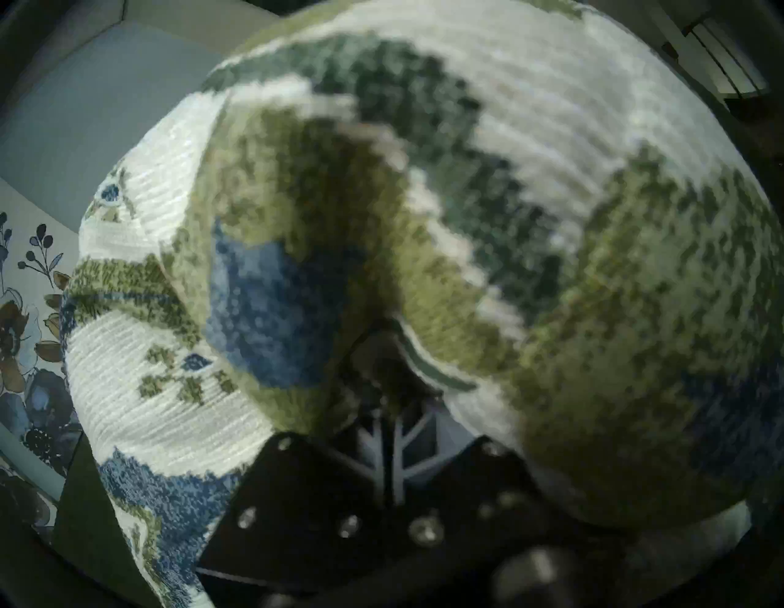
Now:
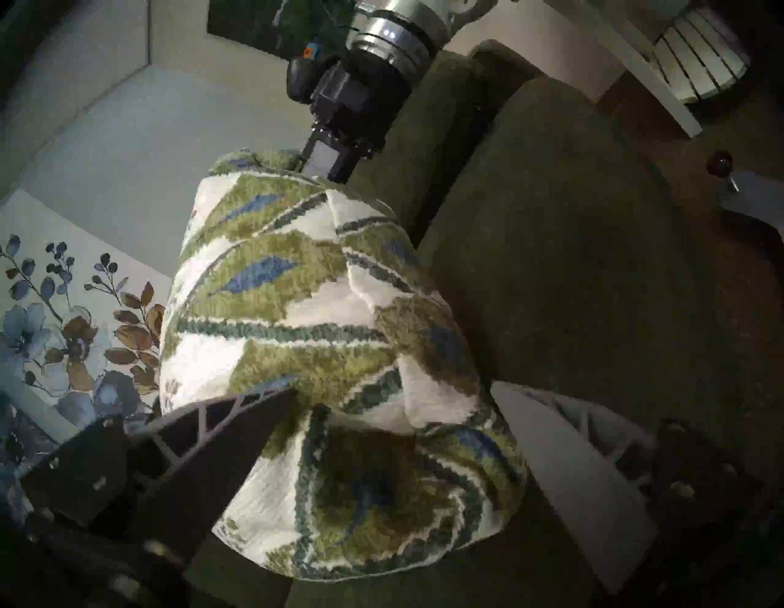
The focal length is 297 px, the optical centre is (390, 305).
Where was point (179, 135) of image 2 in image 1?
[139, 89]
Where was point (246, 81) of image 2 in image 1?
[221, 34]
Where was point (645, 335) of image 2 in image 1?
out of view
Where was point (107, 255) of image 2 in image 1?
[43, 227]
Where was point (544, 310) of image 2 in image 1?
out of view
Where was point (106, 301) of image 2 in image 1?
[38, 283]
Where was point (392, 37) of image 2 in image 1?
out of view
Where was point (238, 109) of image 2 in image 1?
[209, 64]
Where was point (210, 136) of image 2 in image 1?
[174, 91]
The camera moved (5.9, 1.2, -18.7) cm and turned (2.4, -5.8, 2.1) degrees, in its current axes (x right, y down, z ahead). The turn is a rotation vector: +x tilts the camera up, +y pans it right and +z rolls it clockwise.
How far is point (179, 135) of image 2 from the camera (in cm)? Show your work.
Same point in image 1: (139, 89)
Lens distortion: too large to triangulate
Depth ≈ 131.6 cm
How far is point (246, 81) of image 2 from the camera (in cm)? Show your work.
Same point in image 1: (221, 34)
Lens distortion: too large to triangulate
Depth ≈ 149.3 cm
